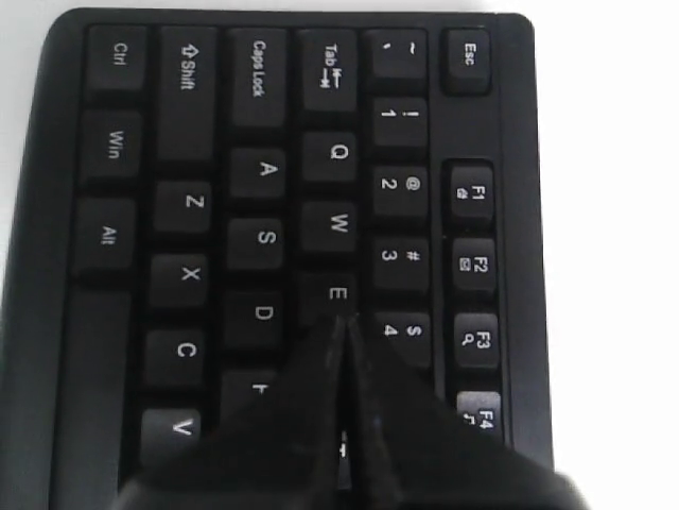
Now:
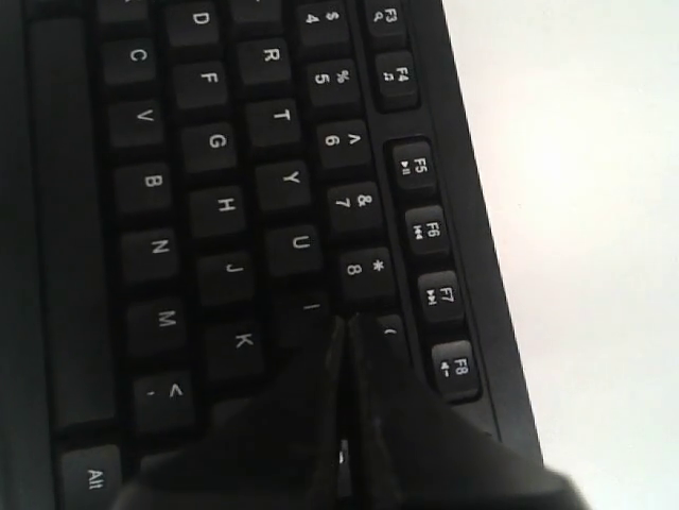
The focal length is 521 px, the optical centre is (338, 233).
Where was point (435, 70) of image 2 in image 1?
[525, 410]
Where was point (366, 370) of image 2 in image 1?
on the gripper
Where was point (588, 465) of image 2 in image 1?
out of view
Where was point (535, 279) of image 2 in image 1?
out of view
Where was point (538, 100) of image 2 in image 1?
[639, 429]
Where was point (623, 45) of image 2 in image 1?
out of view
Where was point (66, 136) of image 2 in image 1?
[91, 440]
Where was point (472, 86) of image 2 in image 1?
[564, 401]
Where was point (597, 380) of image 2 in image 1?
out of view
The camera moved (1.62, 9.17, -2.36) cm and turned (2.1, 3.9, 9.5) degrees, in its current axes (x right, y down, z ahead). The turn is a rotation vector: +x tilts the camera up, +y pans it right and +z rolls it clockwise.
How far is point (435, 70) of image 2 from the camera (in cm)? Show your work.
In image 1: (525, 410)
Lens distortion: small
Corrected for the turn = (525, 410) rotated by (-2.1, -3.9, -9.5) degrees = (516, 397)
Shift in y = 397 - 70 = 327 px
Pixels from centre = 397 - 233 = 164 px
Depth = (focal length * move down - pixels from centre * move ahead) / shift = (521 * 9.17 - 164 * (-2.36)) / 327 = (4777.57 - (-387.04)) / 327 = 5164.61 / 327 = 15.8 cm
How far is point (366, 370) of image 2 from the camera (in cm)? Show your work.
In image 1: it moves with the camera, so can't triangulate
Depth ≈ 8.9 cm
